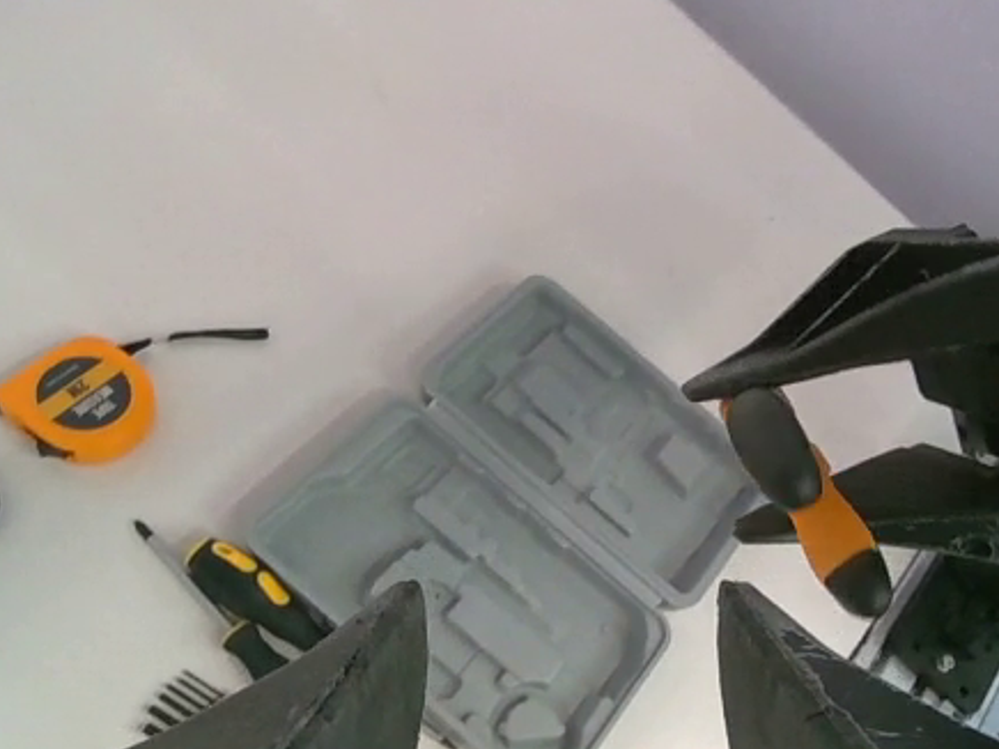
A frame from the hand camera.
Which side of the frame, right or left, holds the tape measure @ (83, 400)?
left
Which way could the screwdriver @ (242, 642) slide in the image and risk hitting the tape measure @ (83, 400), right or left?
left
